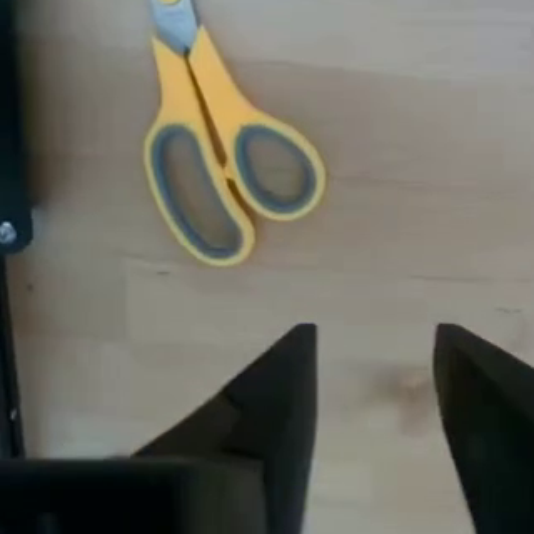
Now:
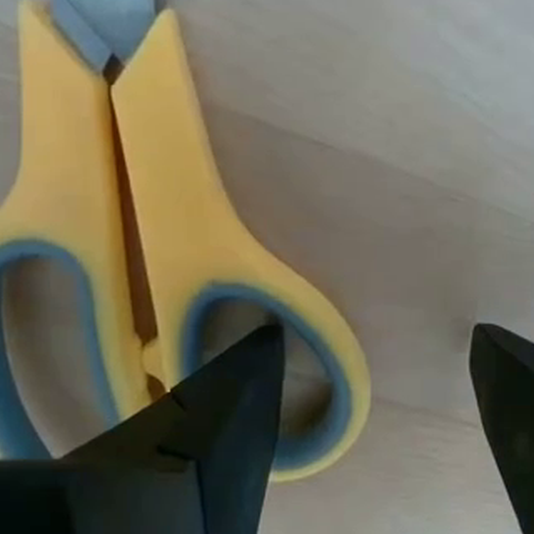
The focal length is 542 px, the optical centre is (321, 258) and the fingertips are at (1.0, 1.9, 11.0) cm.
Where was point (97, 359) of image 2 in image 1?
[206, 176]
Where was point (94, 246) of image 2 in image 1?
[194, 122]
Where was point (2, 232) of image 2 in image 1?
[160, 125]
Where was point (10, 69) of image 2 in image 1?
[145, 64]
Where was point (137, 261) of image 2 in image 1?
[211, 125]
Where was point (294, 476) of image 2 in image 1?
[291, 217]
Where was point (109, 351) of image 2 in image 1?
[211, 172]
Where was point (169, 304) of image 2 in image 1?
[228, 141]
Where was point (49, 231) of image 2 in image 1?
[177, 119]
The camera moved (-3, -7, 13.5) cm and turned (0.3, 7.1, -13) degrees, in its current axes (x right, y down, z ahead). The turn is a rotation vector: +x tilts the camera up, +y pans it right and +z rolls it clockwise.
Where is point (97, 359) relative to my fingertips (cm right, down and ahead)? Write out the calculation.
Match in image 1: (206, 176)
Lens distortion: small
Without the rotation = (206, 176) rotated by (-0.3, -7.1, 13) degrees = (156, 144)
Parallax in y = 144 - 359 = -215 px
Pixels from centre = 144 - 258 = -114 px
Depth = (focal length * move down - pixels from centre * move ahead) / parallax = (542 * (-7) - (-114) * 13.5) / (-215) = (-3794 - (-1539)) / (-215) = -2255 / (-215) = 10.5 cm
Right of the camera = (x - centre x) * depth / focal length = (97 - 321) * 10.5 / 542 = -4.3 cm
Down from the camera = (y - centre y) * depth / focal length = (359 - 258) * 10.5 / 542 = 2.0 cm
Offset = (right, down, depth) - fingertips = (-4.3, 2.0, 10.5) - (1.0, 1.9, 11.0) = (-5.3, 0.1, -0.5) cm
Would the fingertips close on that exact spot? no
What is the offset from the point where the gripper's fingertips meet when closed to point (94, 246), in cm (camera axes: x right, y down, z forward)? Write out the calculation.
Match in image 1: (194, 122)
Lens distortion: small
Without the rotation = (194, 122) rotated by (-0.3, -7.1, 13) degrees = (157, 87)
Parallax in y = 87 - 246 = -159 px
Pixels from centre = 87 - 258 = -171 px
Depth = (focal length * move down - pixels from centre * move ahead) / parallax = (542 * (-7) - (-171) * 13.5) / (-159) = (-3794 - (-2308.5)) / (-159) = -1485.5 / (-159) = 9.3 cm
Right of the camera = (x - centre x) * depth / focal length = (94 - 321) * 9.3 / 542 = -3.9 cm
Down from the camera = (y - centre y) * depth / focal length = (246 - 258) * 9.3 / 542 = -0.2 cm
Offset = (right, down, depth) - fingertips = (-3.9, -0.2, 9.3) - (1.0, 1.9, 11.0) = (-4.9, -2.1, -1.7) cm
Would the fingertips close on that exact spot? no
